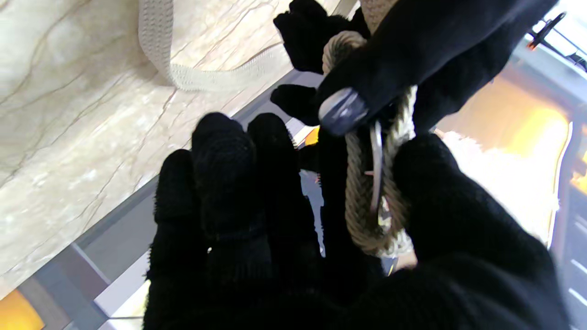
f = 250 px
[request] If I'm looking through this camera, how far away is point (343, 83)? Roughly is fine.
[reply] 9 centimetres.
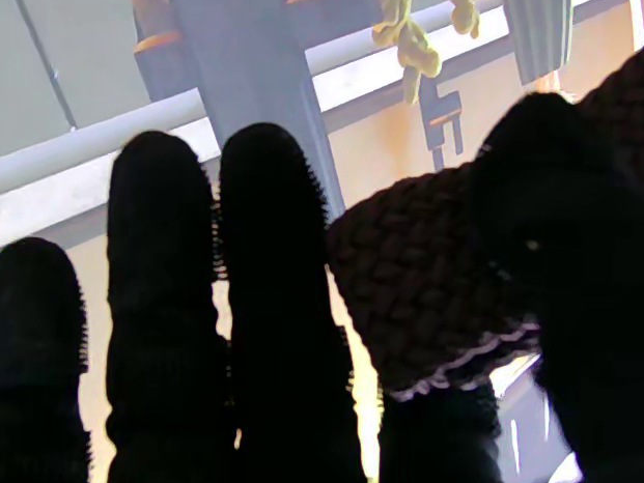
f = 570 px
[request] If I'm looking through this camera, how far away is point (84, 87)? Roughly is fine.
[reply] 32 centimetres.
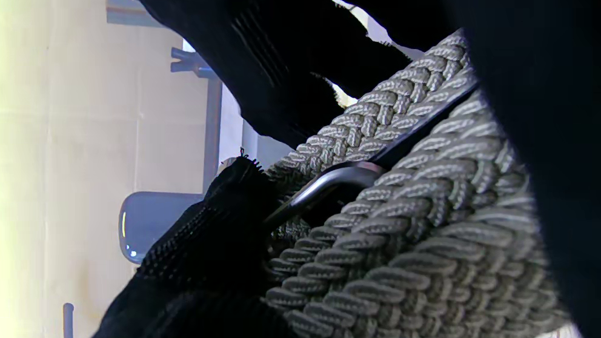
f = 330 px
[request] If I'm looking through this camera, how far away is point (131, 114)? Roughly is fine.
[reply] 38 centimetres.
